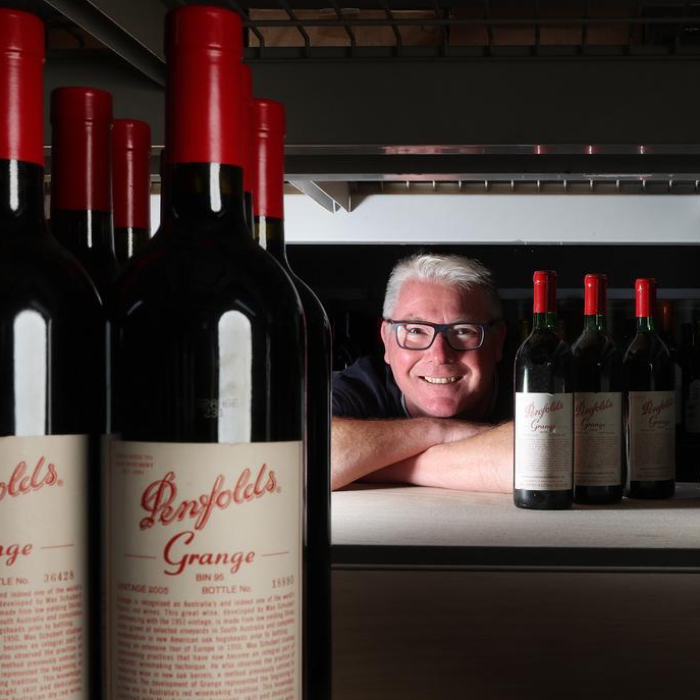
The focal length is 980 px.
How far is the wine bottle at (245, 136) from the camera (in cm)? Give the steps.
Endpoints: (246, 64), (248, 228)
True size ≈ 7.2 cm
Size in the image = √((248 − 246)² + (228 − 64)²) = 164 px
Distance from the camera = focal length × true size ÷ size in the image = 980 × 7.2 ÷ 164 = 43.0 cm
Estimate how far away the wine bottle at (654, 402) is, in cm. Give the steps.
Endpoints: (650, 277), (648, 499)
True size ≈ 27.4 cm
Size in the image = √((650 − 648)² + (499 − 277)²) = 222 px
Distance from the camera = focal length × true size ÷ size in the image = 980 × 27.4 ÷ 222 = 121.0 cm
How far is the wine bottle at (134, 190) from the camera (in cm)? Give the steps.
Endpoints: (131, 119), (131, 259)
True size ≈ 7.3 cm
Size in the image = 259 − 119 = 140 px
Distance from the camera = focal length × true size ÷ size in the image = 980 × 7.3 ÷ 140 = 51.1 cm
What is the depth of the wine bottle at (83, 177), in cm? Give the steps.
Endpoints: (93, 88), (100, 294)
True size ≈ 9.6 cm
Size in the image = √((100 − 93)² + (294 − 88)²) = 206 px
Distance from the camera = focal length × true size ÷ size in the image = 980 × 9.6 ÷ 206 = 45.7 cm
